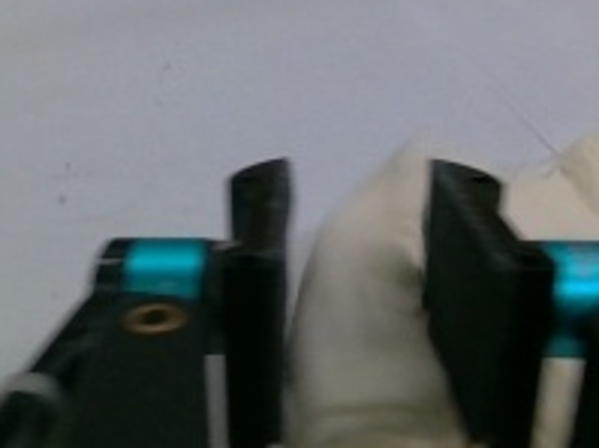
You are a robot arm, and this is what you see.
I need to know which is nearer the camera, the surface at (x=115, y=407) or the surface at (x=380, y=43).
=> The surface at (x=115, y=407).
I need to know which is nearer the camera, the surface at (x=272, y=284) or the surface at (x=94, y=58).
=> The surface at (x=272, y=284).
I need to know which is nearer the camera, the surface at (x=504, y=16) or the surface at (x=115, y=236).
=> The surface at (x=115, y=236).
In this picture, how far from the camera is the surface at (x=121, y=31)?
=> 8.6 inches.
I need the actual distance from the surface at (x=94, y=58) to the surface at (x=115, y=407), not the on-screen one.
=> 6.8 inches.
